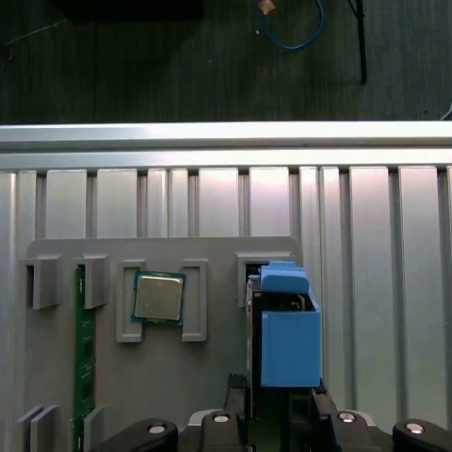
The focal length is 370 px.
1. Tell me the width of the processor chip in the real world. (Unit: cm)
3.4 cm.
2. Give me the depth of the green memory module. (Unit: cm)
26.0 cm.
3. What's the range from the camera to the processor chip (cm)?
26.5 cm.
